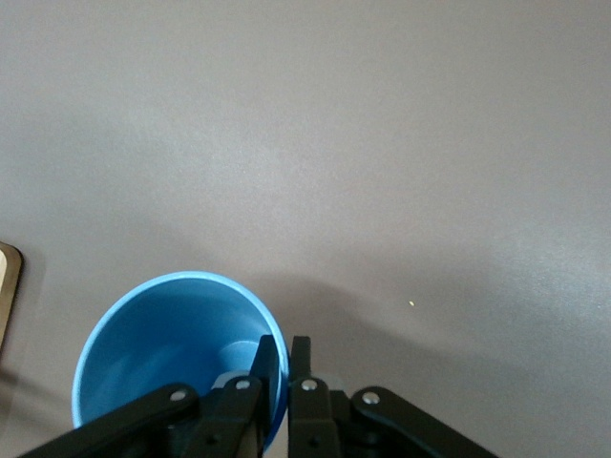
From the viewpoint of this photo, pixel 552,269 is 23.1 cm away.
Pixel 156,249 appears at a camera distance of 26.3 cm.
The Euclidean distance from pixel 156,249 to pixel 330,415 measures 20.0 cm.
